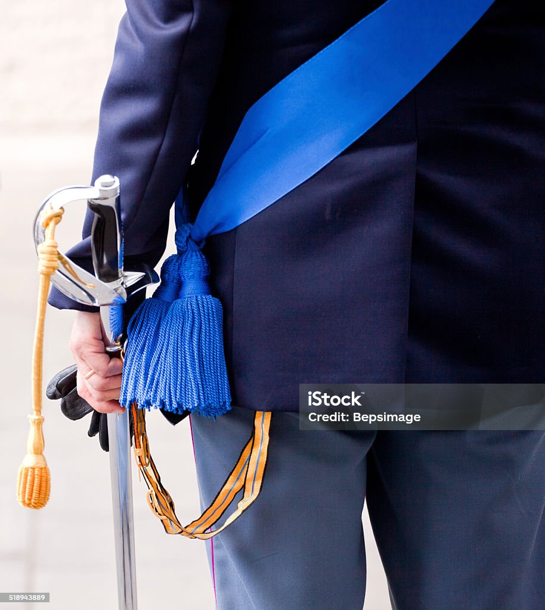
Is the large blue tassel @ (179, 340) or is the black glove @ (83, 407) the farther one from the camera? the black glove
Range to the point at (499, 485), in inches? approximately 48.3 in
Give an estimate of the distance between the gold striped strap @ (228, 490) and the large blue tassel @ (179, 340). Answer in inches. approximately 6.7 in
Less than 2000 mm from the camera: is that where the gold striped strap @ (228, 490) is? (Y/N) Y
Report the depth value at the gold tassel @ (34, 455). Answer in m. approximately 1.105 m
